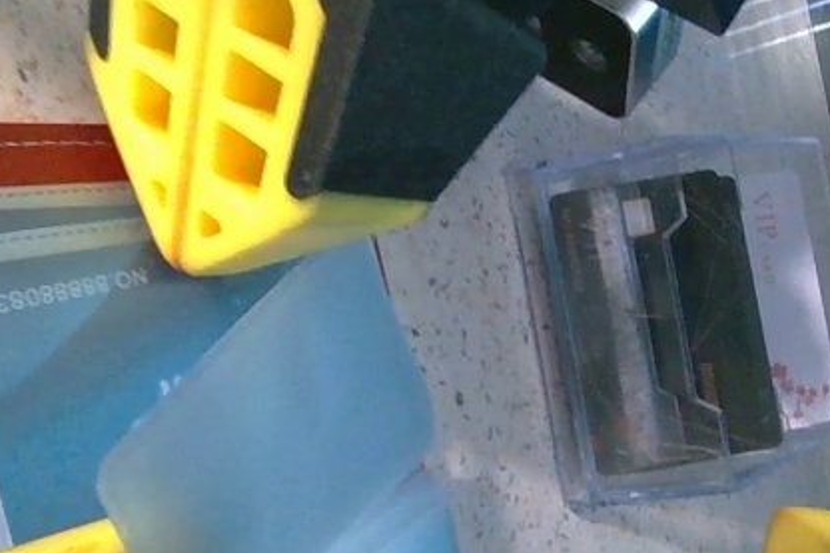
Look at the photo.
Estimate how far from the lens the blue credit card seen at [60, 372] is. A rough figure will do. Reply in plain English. In camera coordinates, the blue credit card seen at [60, 372] has a depth of 116 millimeters.
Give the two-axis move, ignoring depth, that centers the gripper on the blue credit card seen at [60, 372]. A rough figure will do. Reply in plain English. Along its own axes, the gripper should go toward the blue credit card seen at [60, 372] by 61 millimeters left and 6 millimeters up.
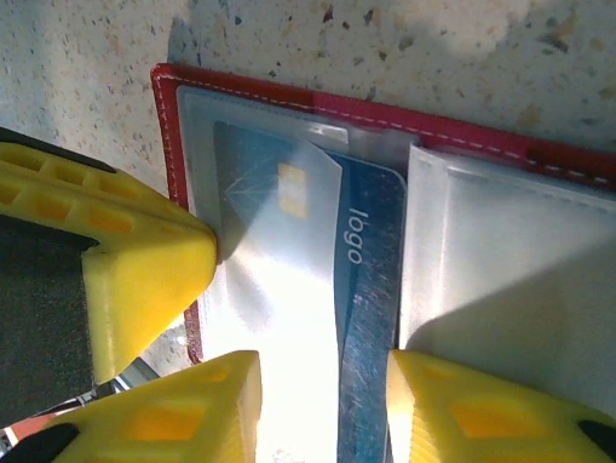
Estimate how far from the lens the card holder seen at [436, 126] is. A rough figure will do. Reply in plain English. In camera coordinates, the card holder has a depth of 77 millimeters.
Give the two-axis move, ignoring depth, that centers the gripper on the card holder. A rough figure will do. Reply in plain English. Along its own axes, the gripper should go toward the card holder by 18 millimeters right and 48 millimeters up.
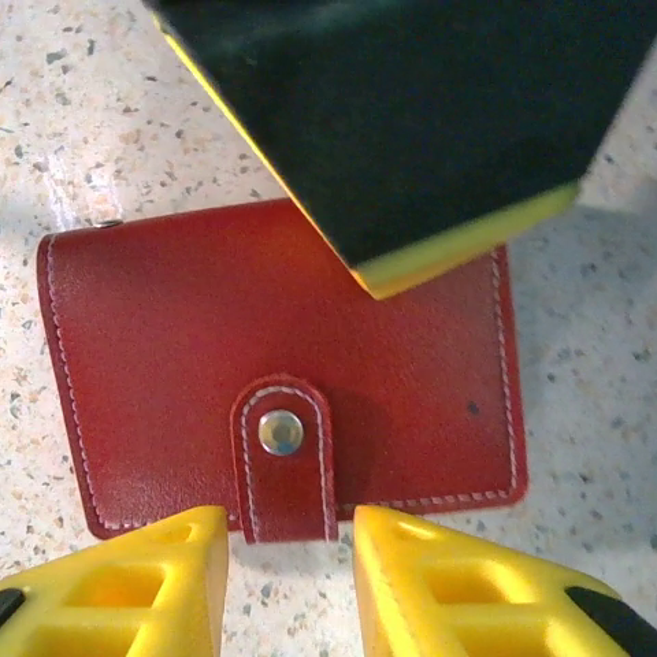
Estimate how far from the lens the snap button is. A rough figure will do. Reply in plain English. In camera coordinates, the snap button has a depth of 114 millimeters.
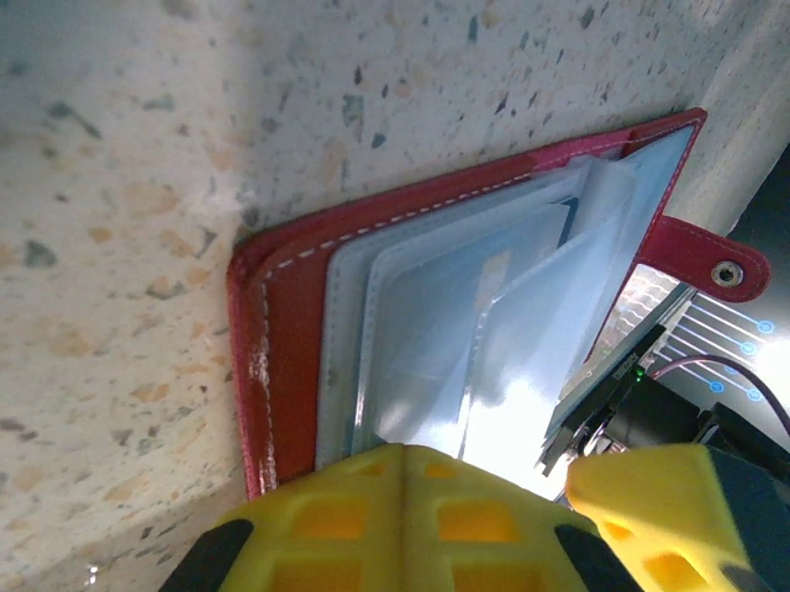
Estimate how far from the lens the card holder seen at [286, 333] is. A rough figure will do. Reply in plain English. In camera coordinates, the card holder seen at [286, 333] has a depth of 60 millimeters.
